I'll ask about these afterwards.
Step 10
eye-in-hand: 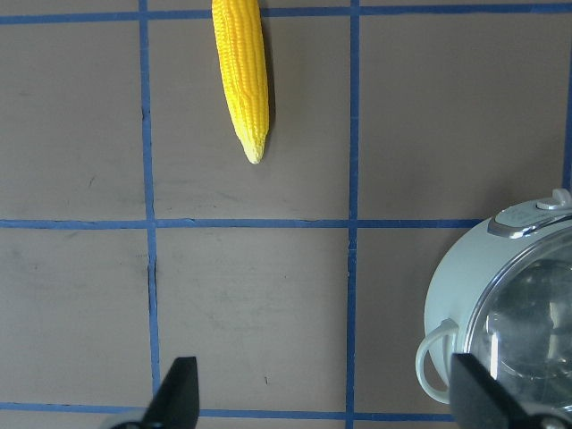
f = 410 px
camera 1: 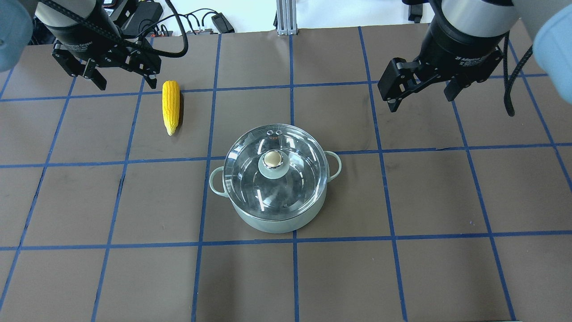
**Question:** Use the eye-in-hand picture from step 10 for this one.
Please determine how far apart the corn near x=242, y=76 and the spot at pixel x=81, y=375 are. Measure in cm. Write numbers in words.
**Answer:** forty-two centimetres

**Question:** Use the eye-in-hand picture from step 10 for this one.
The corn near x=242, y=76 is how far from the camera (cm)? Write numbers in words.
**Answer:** forty-three centimetres

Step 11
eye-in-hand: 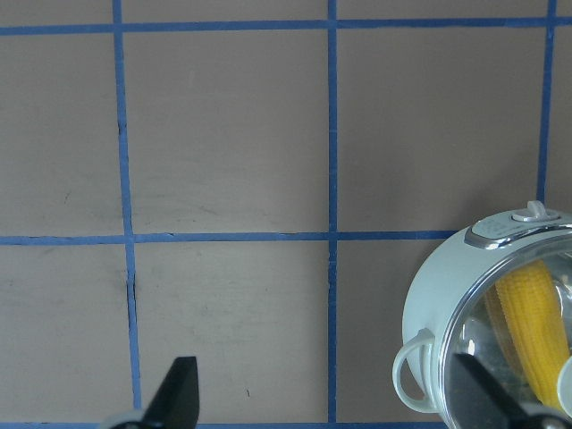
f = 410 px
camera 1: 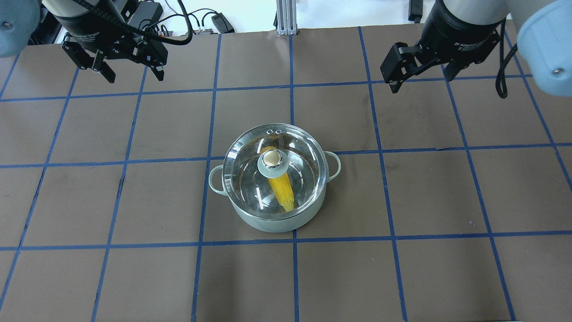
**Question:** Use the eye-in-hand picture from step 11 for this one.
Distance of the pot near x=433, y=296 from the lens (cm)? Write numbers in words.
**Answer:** forty centimetres

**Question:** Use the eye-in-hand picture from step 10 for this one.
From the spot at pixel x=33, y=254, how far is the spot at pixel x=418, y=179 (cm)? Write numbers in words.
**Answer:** forty-seven centimetres

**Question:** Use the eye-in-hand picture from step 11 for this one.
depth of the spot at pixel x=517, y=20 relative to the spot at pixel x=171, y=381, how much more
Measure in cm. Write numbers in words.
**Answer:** thirty-three centimetres

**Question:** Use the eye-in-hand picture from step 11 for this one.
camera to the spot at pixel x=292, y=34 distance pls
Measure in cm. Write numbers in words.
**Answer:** forty-six centimetres

